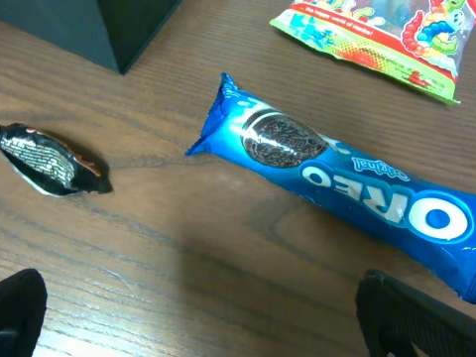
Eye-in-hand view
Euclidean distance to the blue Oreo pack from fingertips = 6 inches
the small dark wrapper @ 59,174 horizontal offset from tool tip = 3 inches to the left
